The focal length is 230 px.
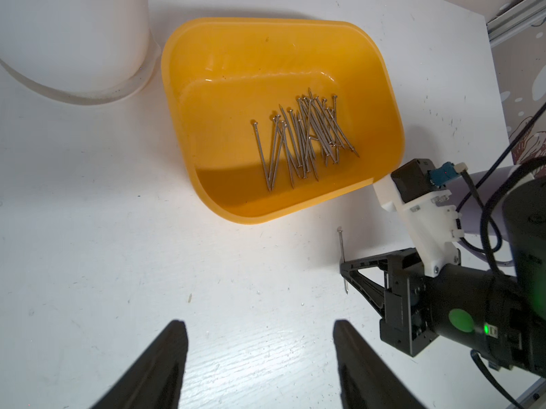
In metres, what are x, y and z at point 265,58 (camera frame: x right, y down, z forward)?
(-0.009, -0.150, 0.249)

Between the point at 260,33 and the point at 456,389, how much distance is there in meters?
0.525

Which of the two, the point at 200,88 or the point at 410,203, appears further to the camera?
the point at 200,88

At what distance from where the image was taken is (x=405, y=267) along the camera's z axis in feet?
0.675

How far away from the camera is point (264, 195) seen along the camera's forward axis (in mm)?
259

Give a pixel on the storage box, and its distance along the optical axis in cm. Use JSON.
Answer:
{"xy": [207, 71], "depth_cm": 23.2}

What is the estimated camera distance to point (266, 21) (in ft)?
0.675

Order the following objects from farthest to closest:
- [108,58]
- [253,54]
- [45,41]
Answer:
[253,54]
[108,58]
[45,41]

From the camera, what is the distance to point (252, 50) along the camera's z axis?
23.0cm

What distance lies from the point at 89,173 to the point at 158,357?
186 mm

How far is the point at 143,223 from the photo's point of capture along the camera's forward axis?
0.207m

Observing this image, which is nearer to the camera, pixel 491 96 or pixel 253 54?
pixel 253 54

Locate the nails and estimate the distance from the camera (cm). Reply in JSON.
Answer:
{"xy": [304, 141], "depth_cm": 28.5}

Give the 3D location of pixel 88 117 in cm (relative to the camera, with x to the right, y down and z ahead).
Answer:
(-16.4, -7.3, 19.6)

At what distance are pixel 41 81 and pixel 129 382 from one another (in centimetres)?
20.4

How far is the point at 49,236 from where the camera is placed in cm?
17.8

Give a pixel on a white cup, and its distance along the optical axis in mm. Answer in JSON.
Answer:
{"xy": [72, 42], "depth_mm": 122}

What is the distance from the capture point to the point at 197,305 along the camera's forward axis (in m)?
0.220

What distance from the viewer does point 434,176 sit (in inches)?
7.90

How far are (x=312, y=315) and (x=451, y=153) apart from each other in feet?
1.218
